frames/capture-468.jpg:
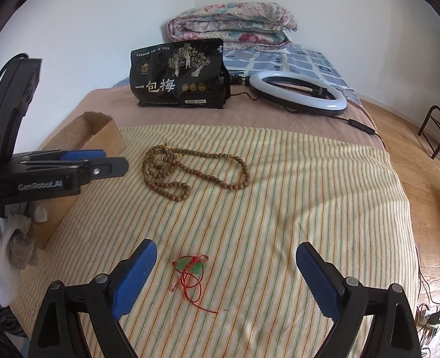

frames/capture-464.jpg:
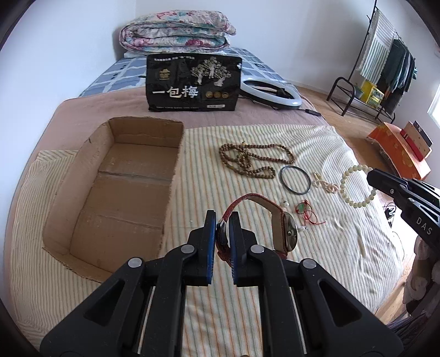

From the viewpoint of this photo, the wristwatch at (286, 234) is 111 millimeters away.
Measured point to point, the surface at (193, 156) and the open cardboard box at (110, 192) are 164 millimeters apart.
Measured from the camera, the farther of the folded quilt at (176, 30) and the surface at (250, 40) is the surface at (250, 40).
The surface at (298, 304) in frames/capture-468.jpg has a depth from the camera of 133 millimeters.
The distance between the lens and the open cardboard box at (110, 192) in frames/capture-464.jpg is 235 millimeters.
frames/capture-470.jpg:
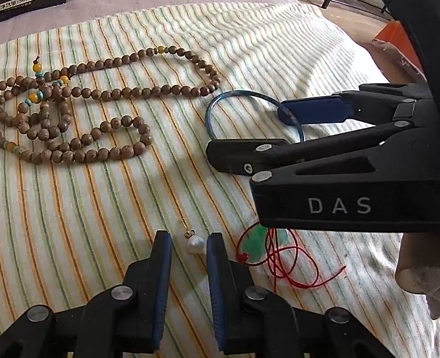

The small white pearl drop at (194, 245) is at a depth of 125 millimeters.
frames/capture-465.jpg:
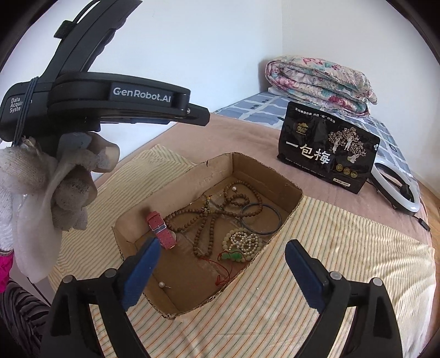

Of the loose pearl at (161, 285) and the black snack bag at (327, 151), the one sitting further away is the black snack bag.
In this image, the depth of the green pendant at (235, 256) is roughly 233 millimeters.
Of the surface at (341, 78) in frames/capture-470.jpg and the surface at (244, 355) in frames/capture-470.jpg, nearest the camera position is the surface at (244, 355) in frames/capture-470.jpg.
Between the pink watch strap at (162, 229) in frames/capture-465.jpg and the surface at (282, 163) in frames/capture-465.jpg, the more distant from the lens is the surface at (282, 163) in frames/capture-465.jpg.
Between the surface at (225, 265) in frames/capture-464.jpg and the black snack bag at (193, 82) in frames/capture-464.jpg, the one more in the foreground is the surface at (225, 265) in frames/capture-464.jpg.
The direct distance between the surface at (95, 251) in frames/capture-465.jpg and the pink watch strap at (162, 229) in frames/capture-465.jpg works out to 176 millimeters.
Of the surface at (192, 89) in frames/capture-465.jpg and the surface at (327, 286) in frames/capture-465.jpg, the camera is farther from the surface at (192, 89) in frames/capture-465.jpg.
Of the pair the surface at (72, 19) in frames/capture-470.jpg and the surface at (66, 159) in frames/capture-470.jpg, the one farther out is the surface at (72, 19) in frames/capture-470.jpg.
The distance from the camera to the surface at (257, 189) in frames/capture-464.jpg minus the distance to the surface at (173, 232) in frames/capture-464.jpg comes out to 64 millimeters.
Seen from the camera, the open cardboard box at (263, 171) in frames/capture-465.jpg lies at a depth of 293 millimeters.
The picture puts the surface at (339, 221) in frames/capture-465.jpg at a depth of 264 millimeters.
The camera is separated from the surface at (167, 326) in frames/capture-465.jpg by 166 millimeters.
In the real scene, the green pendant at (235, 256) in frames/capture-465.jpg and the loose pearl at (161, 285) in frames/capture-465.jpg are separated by 115 millimeters, point to point.
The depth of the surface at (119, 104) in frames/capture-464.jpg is 403 millimeters.
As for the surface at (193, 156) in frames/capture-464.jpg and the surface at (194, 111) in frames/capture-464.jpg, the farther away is the surface at (194, 111) in frames/capture-464.jpg.
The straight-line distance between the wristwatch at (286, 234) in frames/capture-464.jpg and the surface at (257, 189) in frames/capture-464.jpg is 174 millimeters.
